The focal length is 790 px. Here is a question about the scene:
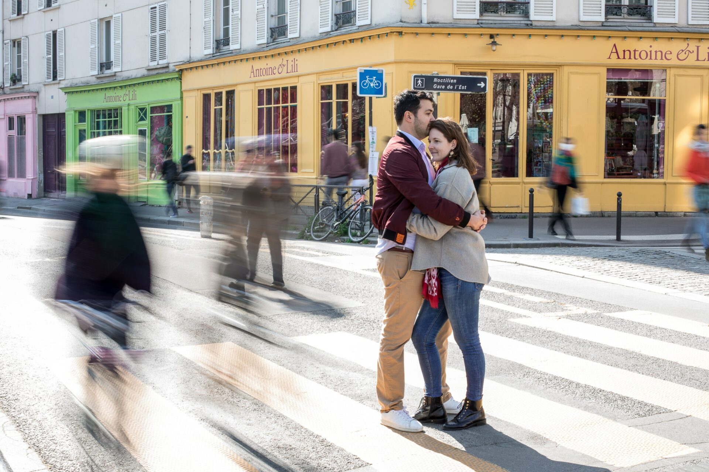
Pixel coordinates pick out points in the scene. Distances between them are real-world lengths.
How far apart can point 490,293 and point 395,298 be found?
5.02 metres

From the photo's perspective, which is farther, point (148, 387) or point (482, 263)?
point (148, 387)

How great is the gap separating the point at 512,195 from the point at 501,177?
518mm

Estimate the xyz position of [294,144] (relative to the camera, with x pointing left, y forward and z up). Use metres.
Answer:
(1.73, 22.95, 2.64)

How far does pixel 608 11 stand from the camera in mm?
19594

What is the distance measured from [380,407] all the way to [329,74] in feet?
56.7

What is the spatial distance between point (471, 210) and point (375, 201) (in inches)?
23.1

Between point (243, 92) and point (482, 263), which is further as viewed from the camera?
point (243, 92)

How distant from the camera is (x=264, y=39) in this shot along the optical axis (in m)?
23.8

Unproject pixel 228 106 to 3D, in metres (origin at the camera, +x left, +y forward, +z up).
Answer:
(4.08, 25.61, 4.19)

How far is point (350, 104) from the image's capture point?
20844 millimetres

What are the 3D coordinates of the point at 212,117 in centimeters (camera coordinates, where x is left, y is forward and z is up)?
(471, 2627, 392)

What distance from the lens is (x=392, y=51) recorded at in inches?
758

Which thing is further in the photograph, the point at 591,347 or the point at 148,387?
the point at 591,347

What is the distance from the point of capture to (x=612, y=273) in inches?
432

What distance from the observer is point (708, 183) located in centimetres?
1235

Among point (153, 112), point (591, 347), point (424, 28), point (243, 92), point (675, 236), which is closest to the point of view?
point (591, 347)

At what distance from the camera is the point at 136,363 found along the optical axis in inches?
209

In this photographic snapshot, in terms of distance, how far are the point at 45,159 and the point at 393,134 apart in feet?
68.6

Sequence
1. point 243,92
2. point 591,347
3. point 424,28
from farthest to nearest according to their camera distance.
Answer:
point 243,92 > point 424,28 > point 591,347

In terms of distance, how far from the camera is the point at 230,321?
24.0ft

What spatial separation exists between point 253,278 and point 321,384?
67.4 inches

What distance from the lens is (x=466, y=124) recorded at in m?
19.5
